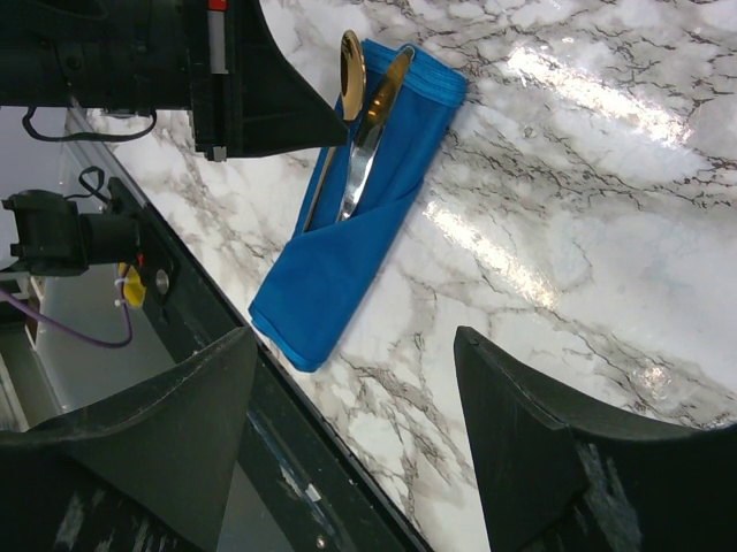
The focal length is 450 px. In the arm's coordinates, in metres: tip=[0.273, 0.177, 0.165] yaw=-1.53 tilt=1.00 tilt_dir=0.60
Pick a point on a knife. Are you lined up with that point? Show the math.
Knife: at (382, 100)
Spot straight below the gripper: (525, 294)
Offset right in the picture ≈ -0.092 m
Offset up in the picture ≈ 0.126 m
Picture right, in the arm's axes = (cos(yaw), sin(yaw)) = (cos(-1.53), sin(-1.53)) = (0.041, -0.999)
Picture up, in the arm's axes = (-sin(yaw), cos(yaw)) = (0.999, 0.041)
Move = offset right × picture right + offset up × picture up = -0.092 × (0.041, -0.999) + 0.126 × (0.999, 0.041) = (0.122, 0.097) m
Goal = tip + move = (0.273, 0.177) + (0.122, 0.097) = (0.395, 0.274) m
Length of the move = √(0.122² + 0.097²) = 0.156 m
Lined up (within 0.02 m)? 0.156 ≥ 0.02, so no
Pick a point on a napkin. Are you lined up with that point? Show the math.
Napkin: at (316, 284)
Spot straight below the gripper: (525, 294)
Offset right in the picture ≈ -0.155 m
Offset up in the picture ≈ -0.001 m
Picture right, in the arm's axes = (cos(yaw), sin(yaw)) = (cos(-1.53), sin(-1.53)) = (0.041, -0.999)
Picture up, in the arm's axes = (-sin(yaw), cos(yaw)) = (0.999, 0.041)
Move = offset right × picture right + offset up × picture up = -0.155 × (0.041, -0.999) + (-0.001) × (0.999, 0.041) = (-0.007, 0.155) m
Goal = tip + move = (0.273, 0.177) + (-0.007, 0.155) = (0.266, 0.332) m
Length of the move = √((-0.007)² + 0.155²) = 0.155 m
Lined up (within 0.02 m)? 0.155 ≥ 0.02, so no
